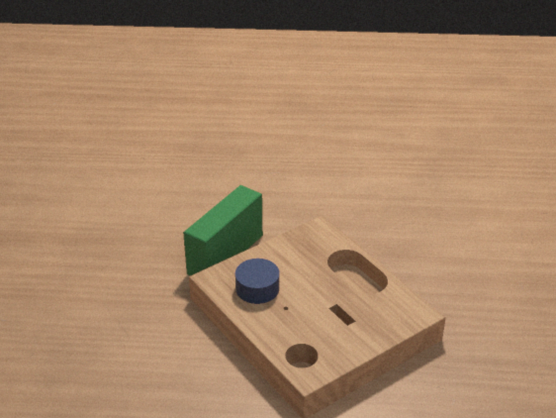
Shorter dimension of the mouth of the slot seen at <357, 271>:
1.3 inches
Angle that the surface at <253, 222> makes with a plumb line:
0 deg
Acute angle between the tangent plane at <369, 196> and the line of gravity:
90 deg
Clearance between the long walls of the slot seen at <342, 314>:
0.3 inches
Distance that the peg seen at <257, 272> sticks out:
0.7 inches
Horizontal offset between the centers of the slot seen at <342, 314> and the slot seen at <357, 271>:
2.1 inches
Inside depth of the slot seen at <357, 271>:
0.7 inches
